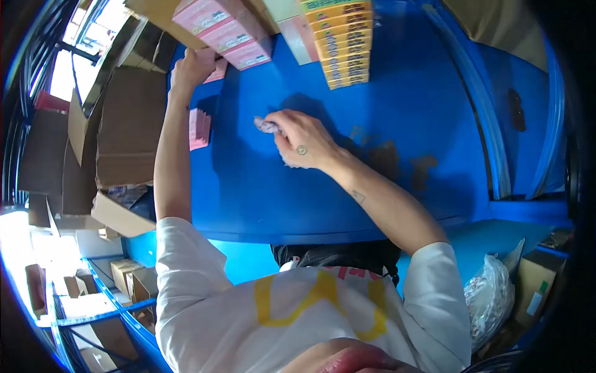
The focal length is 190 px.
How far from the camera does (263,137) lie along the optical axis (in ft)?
1.212

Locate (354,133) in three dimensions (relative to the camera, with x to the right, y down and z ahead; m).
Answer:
(0.119, -0.075, 0.326)

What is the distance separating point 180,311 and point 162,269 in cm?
6.6

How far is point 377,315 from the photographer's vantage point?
186 mm

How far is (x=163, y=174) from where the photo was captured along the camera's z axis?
10.29 inches

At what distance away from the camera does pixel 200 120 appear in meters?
0.400

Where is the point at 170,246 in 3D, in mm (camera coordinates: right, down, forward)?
(-166, 99, 217)

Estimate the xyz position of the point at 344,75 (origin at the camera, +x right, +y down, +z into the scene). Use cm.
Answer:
(10.0, -17.7, 29.4)

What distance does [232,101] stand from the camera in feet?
1.373

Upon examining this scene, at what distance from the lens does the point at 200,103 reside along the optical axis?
1.504 feet

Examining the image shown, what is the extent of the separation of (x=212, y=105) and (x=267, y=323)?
0.477 m

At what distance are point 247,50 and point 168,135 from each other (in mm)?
246

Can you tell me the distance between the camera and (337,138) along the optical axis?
33.7 centimetres

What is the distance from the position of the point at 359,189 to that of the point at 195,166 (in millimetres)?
381

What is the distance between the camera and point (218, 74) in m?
0.438

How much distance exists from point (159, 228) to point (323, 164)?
278 millimetres

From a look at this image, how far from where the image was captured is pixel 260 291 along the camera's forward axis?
0.260m
